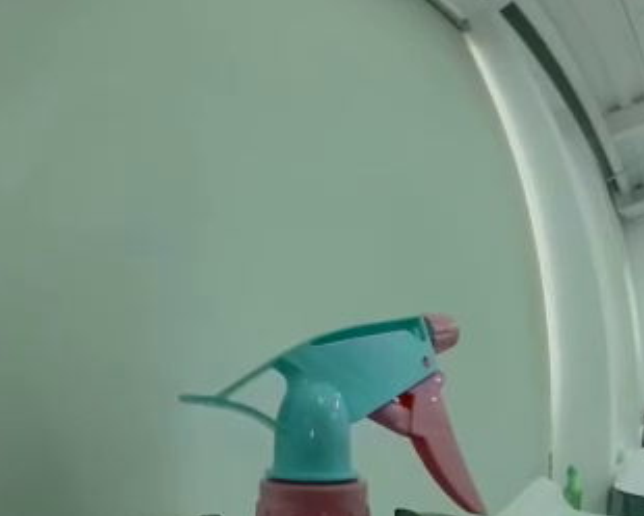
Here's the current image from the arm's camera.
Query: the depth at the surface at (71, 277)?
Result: It's 24.7 cm away.
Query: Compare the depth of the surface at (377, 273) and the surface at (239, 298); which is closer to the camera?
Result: Closer: the surface at (239, 298)
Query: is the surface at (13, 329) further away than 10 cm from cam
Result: Yes.
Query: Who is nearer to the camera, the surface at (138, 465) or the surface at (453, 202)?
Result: The surface at (138, 465) is nearer.
